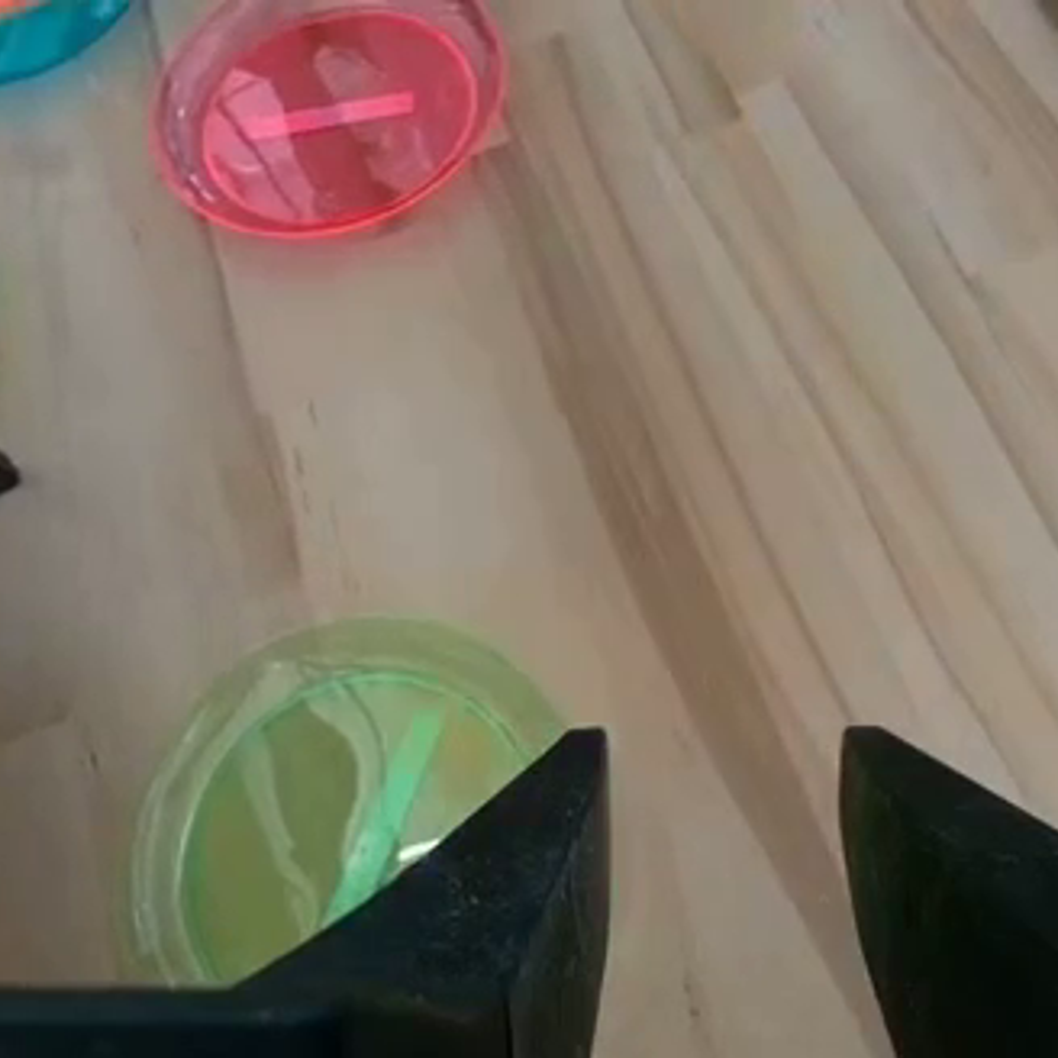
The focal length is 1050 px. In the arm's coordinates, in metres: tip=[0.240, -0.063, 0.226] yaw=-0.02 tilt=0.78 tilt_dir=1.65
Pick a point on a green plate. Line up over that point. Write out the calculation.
Green plate: pixel (340, 791)
Spot straight below the gripper: (744, 957)
Offset right in the picture ≈ -0.134 m
Offset up in the picture ≈ 0.054 m
Picture right, in the arm's axes = (cos(yaw), sin(yaw)) = (cos(-0.02), sin(-0.02)) = (1.000, -0.020)
Picture up, in the arm's axes = (-sin(yaw), cos(yaw)) = (0.020, 1.000)
Move = offset right · picture right + offset up · picture up = -0.134 · (1.000, -0.020) + 0.054 · (0.020, 1.000) = (-0.133, 0.057) m
Target = tip + move = (0.240, -0.063) + (-0.133, 0.057) = (0.107, -0.006) m
Distance to move = √((-0.133)² + 0.057²) = 0.145 m
Lined up before moving (within 0.02 m)? 0.145 ≥ 0.02, so no
